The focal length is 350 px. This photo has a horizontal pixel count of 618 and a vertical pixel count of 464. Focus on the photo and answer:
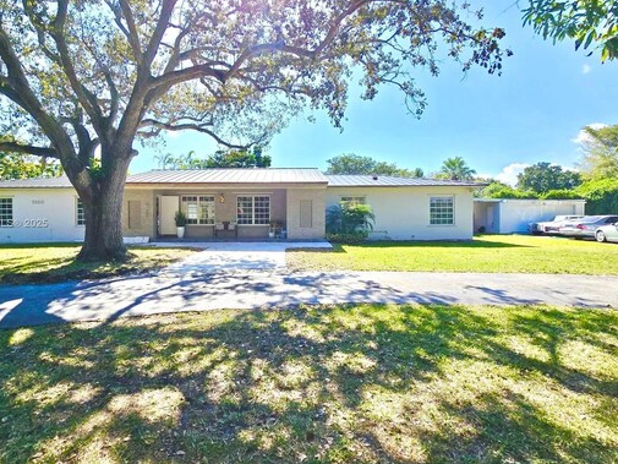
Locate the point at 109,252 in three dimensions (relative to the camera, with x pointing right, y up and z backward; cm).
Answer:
(-627, -65, -1041)

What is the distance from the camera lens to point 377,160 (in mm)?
57700

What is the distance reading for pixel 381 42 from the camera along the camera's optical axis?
8.67m

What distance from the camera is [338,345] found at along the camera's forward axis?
4.38 meters

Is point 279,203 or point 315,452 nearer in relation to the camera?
point 315,452

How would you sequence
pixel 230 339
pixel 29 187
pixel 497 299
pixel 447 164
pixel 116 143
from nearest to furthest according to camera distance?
pixel 230 339, pixel 497 299, pixel 116 143, pixel 29 187, pixel 447 164

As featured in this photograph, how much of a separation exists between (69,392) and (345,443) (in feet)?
8.31

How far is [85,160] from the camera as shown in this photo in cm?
1065

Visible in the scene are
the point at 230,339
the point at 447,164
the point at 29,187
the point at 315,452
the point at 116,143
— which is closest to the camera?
the point at 315,452

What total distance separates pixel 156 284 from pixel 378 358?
18.2 feet

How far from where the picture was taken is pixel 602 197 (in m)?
26.5

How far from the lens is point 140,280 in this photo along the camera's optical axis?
7992 mm

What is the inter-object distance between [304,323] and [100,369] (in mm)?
2685

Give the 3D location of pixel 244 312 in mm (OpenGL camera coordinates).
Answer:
(-1088, -1326, -5676)

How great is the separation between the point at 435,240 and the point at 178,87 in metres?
14.7

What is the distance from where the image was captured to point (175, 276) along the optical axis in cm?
858

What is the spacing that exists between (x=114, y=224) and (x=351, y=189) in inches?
465

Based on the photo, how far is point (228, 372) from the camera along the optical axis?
3583 mm

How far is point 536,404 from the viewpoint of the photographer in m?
3.21

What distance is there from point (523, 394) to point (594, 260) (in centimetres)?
1116

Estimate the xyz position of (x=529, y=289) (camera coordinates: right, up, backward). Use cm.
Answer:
(461, -120, -774)

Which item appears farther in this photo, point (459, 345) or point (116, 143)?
point (116, 143)

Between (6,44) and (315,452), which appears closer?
(315,452)
